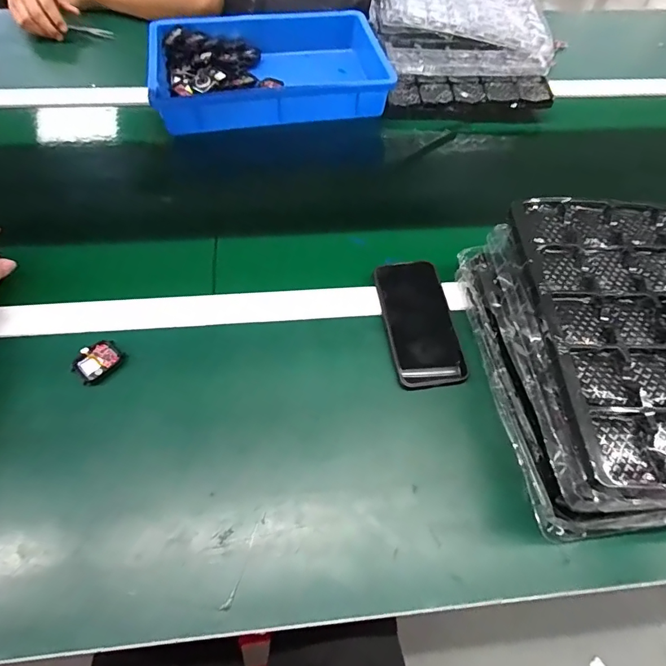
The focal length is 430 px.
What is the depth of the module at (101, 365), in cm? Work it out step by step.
Endpoints: (79, 376), (115, 344)
Physical size ≈ 5.2 cm
Size in the image = √((115 − 79)² + (376 − 344)²) = 48 px
Depth = focal length × physical size ÷ size in the image = 430 × 5.2 ÷ 48 = 46.6 cm
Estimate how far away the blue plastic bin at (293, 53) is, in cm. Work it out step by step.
Endpoints: (147, 81), (395, 69)
Physical size ≈ 42.0 cm
Size in the image = √((395 − 147)² + (81 − 69)²) = 248 px
Depth = focal length × physical size ÷ size in the image = 430 × 42.0 ÷ 248 = 72.8 cm
